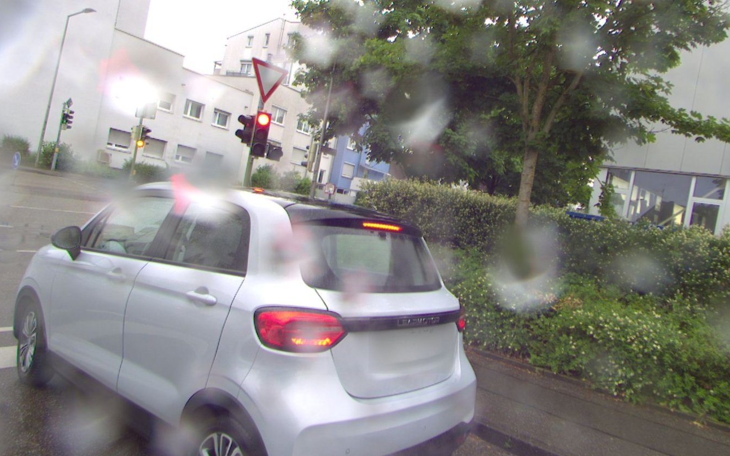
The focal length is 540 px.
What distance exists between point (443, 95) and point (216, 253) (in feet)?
21.1

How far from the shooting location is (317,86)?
17.0 metres

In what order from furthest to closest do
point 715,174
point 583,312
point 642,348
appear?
point 715,174
point 583,312
point 642,348

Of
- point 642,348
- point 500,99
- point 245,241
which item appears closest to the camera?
point 245,241

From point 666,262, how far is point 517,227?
2037mm

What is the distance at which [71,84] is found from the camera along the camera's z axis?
106 ft

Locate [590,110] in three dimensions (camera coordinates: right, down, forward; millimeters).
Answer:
(3238, -1623, 7635)

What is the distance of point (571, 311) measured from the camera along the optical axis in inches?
248

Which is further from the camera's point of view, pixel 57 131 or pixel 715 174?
pixel 57 131

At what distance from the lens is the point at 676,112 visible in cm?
694

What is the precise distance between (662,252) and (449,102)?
377cm

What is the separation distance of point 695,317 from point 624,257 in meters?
1.11

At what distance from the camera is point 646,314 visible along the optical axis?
6190 mm

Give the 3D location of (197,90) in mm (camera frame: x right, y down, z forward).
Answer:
(-12437, -9808, 39864)

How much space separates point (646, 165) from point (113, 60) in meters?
31.8

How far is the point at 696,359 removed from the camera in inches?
206

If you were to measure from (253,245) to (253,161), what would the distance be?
4280 centimetres

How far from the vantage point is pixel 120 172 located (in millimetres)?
33385

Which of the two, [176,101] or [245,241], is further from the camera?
[176,101]

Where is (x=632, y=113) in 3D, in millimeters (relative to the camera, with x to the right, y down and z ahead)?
(4046, -1664, 8055)

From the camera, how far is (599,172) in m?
9.39

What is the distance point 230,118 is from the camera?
43.1 metres
